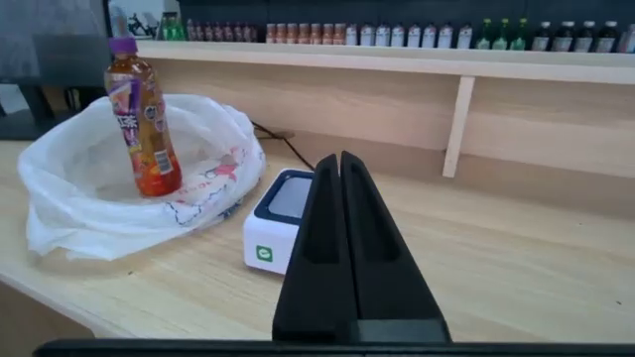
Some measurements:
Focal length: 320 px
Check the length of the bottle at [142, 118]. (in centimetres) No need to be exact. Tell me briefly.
Roughly 23 centimeters at its longest.
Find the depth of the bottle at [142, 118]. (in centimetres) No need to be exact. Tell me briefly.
Looks like 44 centimeters.
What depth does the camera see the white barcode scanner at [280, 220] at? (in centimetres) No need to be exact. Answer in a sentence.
I'd say 34 centimeters.
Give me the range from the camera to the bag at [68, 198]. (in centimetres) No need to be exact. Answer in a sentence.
The bag at [68, 198] sits about 40 centimeters away.
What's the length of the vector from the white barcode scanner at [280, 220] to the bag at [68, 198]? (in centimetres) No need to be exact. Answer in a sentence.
It comes to 28 centimeters.
